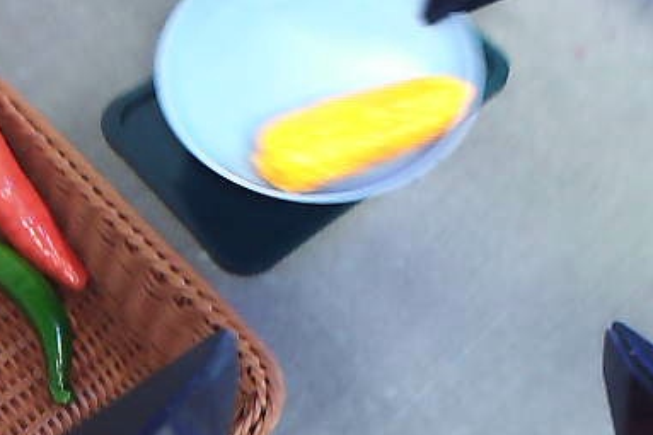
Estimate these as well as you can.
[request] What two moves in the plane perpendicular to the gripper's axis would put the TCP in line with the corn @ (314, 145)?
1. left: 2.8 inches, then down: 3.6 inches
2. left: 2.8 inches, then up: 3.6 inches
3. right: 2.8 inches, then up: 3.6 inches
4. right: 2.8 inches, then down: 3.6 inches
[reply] 1
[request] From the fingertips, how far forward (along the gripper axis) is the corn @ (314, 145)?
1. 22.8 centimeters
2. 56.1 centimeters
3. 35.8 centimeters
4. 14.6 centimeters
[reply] 3
